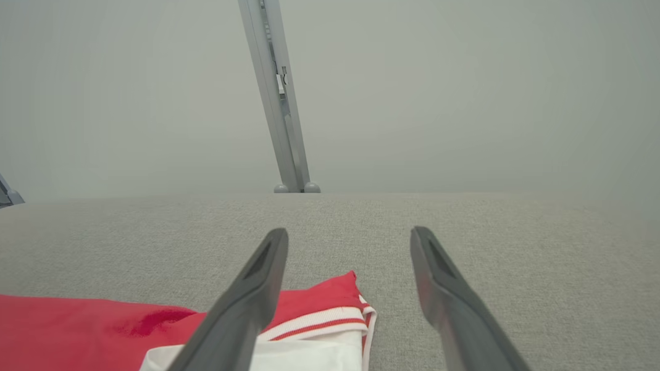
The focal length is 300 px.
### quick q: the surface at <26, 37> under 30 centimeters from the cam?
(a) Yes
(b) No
b

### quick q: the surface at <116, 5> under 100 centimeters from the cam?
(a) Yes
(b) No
a

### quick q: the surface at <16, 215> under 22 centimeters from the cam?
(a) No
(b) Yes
a

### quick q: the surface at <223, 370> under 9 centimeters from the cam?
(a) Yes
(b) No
a

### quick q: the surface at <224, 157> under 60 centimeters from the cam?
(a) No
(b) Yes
a

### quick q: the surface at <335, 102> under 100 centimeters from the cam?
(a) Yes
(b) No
a

